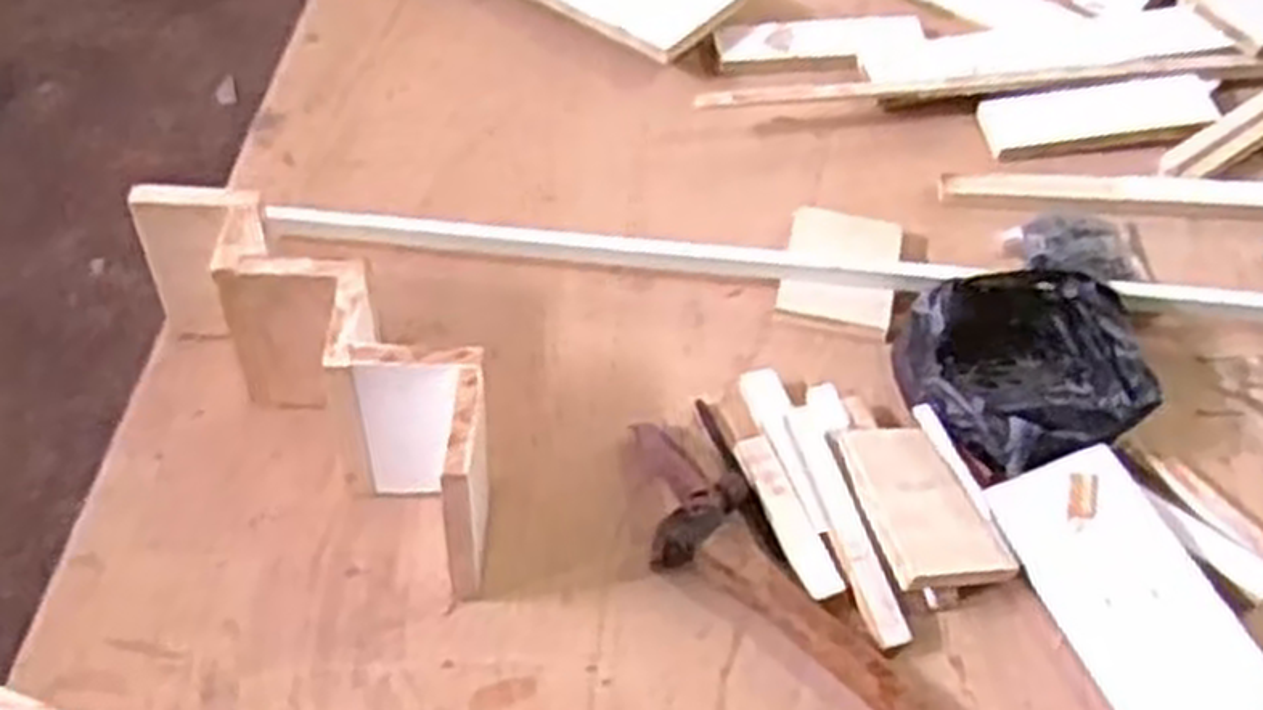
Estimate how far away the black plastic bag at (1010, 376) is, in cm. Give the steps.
Edge pixels: (905, 403), (1132, 325)
True size ≈ 18.5 cm
Size in the image = √((1132 − 905)² + (403 − 325)²) = 240 px
Focal length ≈ 1290 px
Depth = focal length × true size / size in the image = 1290 × 18.5 / 240 = 99.4 cm
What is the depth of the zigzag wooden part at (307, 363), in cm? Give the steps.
Edge pixels: (130, 189), (486, 525)
True size ≈ 35.0 cm
Size in the image = √((486 − 130)² + (525 − 189)²) = 490 px
Depth = focal length × true size / size in the image = 1290 × 35.0 / 490 = 92.1 cm
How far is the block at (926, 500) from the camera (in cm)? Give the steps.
Edge pixels: (835, 434), (1018, 572)
True size ≈ 16.3 cm
Size in the image = √((1018 − 835)² + (572 − 434)²) = 229 px
Depth = focal length × true size / size in the image = 1290 × 16.3 / 229 = 91.8 cm
